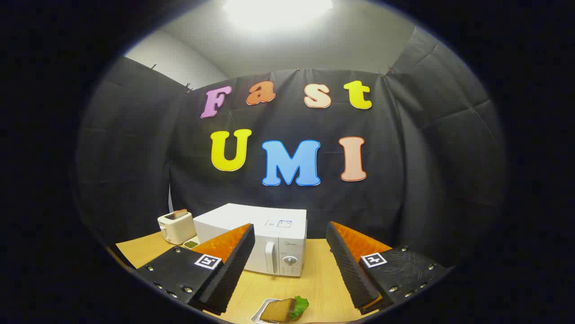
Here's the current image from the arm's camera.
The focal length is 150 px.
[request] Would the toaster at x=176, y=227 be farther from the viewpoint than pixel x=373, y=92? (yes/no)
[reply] No
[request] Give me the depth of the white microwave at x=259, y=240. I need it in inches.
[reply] 15.8
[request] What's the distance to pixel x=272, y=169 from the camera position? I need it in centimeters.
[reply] 85.8
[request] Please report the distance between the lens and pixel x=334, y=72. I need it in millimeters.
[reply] 847
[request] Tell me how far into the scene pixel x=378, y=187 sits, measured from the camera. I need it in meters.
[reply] 0.736
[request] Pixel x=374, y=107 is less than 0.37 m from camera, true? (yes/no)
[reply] No
